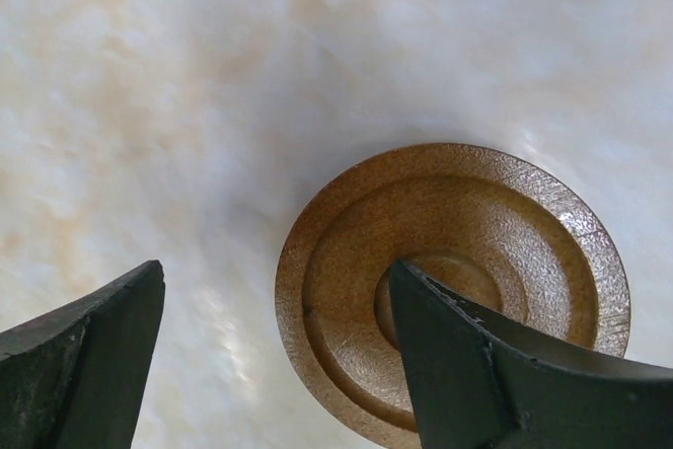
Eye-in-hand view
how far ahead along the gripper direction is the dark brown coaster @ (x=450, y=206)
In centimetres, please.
1.2 cm

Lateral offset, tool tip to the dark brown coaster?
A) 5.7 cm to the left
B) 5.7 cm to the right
B) 5.7 cm to the right

